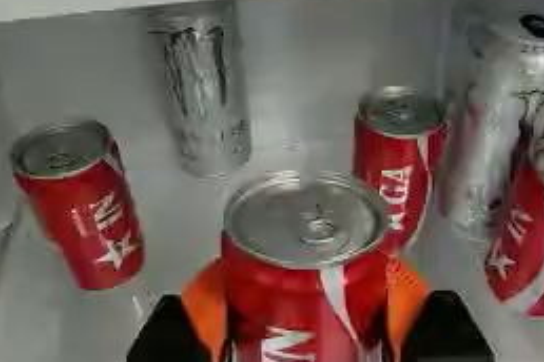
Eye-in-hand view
1. how long is the thing, the red can near column 64, row 165
[A] 56.6 centimeters
[B] 18.5 centimeters
[C] 10.6 centimeters
[D] 32.4 centimeters
C
2. Depth reading at the red can near column 64, row 165?
[A] 165.4 centimeters
[B] 27.9 centimeters
[C] 91.3 centimeters
[D] 50.4 centimeters
B
3. Could you estimate how far the silver can near column 195, row 38 is from the camera?
[A] 33.4 centimeters
[B] 7.6 centimeters
[C] 12.4 centimeters
[D] 20.3 centimeters
A
4. Say how far the red can near column 64, row 165 is from the silver can near column 195, row 38.
[A] 2.6 centimeters
[B] 11.9 centimeters
[C] 5.5 centimeters
B
